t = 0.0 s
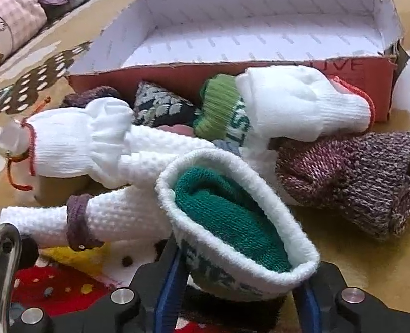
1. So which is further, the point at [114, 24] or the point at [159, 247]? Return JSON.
{"answer": "point at [114, 24]"}
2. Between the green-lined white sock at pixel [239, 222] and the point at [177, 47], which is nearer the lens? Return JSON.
{"answer": "green-lined white sock at pixel [239, 222]"}
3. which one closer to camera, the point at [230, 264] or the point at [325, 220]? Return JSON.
{"answer": "point at [230, 264]"}
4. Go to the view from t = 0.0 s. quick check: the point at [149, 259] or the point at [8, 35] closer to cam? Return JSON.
{"answer": "point at [149, 259]"}
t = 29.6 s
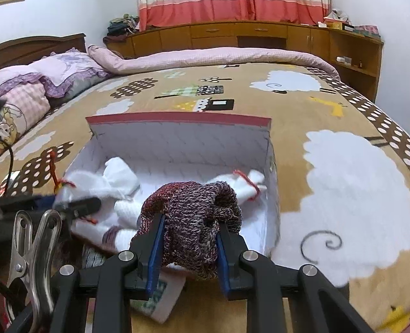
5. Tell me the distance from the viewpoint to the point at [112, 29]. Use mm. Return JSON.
{"answer_mm": 1961}
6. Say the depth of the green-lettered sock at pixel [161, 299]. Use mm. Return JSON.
{"answer_mm": 139}
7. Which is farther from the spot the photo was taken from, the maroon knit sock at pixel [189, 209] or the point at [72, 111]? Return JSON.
{"answer": "point at [72, 111]"}
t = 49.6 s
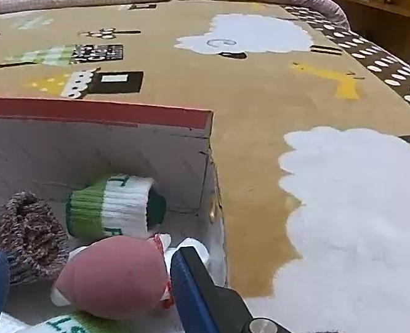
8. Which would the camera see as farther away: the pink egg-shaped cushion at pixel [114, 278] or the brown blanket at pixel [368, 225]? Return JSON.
{"answer": "brown blanket"}
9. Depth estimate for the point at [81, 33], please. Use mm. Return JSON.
{"answer_mm": 735}
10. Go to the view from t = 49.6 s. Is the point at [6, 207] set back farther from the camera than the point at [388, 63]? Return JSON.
{"answer": false}
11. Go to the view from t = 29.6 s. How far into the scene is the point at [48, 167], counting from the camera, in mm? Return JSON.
{"answer_mm": 362}
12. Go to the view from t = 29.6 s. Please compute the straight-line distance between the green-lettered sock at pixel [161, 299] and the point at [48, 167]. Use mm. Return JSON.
{"answer_mm": 414}
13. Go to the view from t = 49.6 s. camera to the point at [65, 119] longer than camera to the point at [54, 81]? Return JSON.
{"answer": false}
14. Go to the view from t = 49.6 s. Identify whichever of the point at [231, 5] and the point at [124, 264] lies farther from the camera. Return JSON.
{"answer": "point at [231, 5]"}
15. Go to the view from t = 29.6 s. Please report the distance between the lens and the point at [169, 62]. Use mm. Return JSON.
{"answer_mm": 1063}
